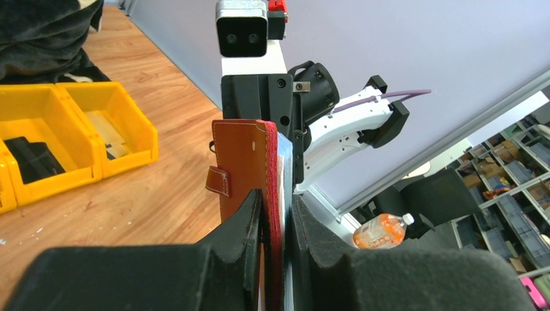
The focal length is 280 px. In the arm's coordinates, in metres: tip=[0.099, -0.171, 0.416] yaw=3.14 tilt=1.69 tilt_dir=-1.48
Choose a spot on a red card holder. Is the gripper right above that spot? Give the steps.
Red card holder: at (245, 137)
Going straight down, the gripper lands: below the image
Offset right in the image ≈ -0.029 m
Offset up in the image ≈ 0.015 m
Image right, in the arm's axes = (cos(yaw), sin(yaw)) = (cos(3.14), sin(3.14)) = (-1.000, 0.002)
Image up, in the arm's axes = (-sin(yaw), cos(yaw)) = (-0.002, -1.000)
Move = offset right × image right + offset up × image up = -0.029 × (-1.000, 0.002) + 0.015 × (-0.002, -1.000) = (0.029, -0.015) m
Goal = tip + move = (0.099, -0.171) + (0.029, -0.015) = (0.128, -0.186) m
Distance to move = √(0.029² + (-0.015)²) = 0.033 m
Lined up (within 0.02 m)? 0.033 ≥ 0.02, so no
